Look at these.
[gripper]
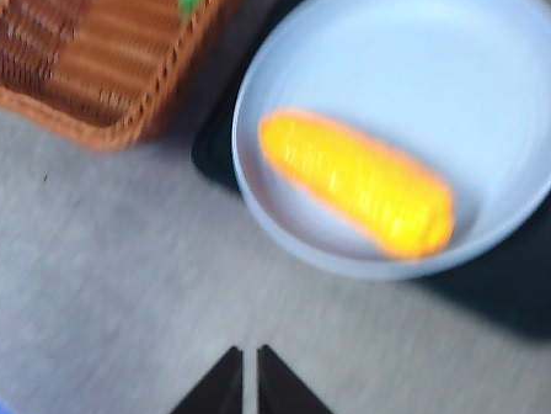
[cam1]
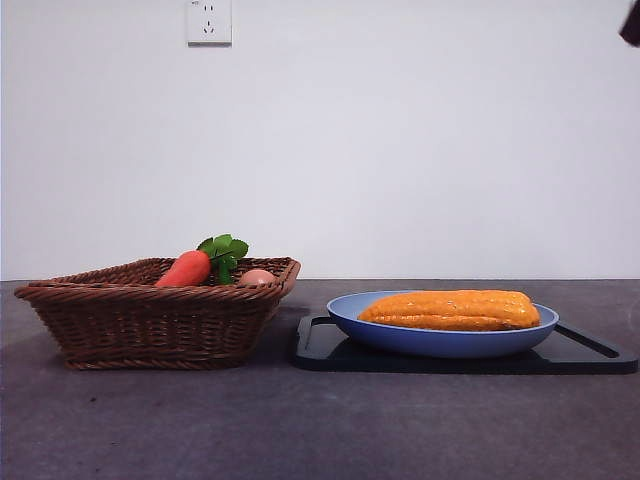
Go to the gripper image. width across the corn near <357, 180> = 4.8 centimeters
